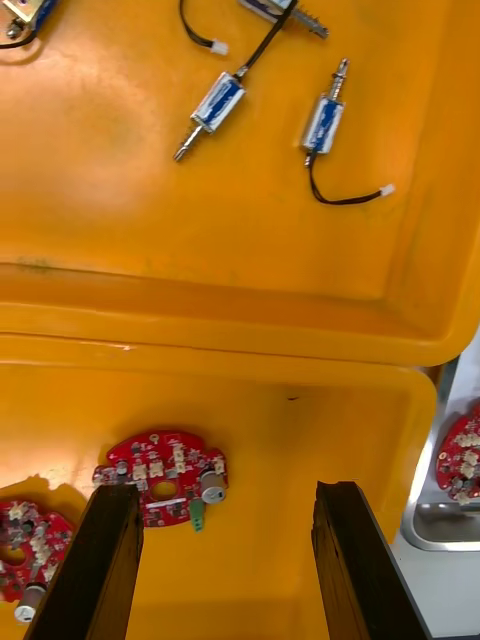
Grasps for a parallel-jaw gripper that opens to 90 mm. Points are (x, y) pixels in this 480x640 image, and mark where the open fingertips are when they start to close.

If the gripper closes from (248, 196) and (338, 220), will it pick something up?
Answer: No

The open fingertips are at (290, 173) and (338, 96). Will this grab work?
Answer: No

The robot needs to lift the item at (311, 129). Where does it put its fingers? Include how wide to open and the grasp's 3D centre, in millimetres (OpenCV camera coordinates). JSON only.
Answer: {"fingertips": [[281, 129], [348, 136]], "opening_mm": 42, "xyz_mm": [51, -106, 234]}

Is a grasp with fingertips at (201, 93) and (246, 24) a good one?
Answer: No

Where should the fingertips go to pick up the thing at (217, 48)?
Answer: [[189, 67], [215, 17]]

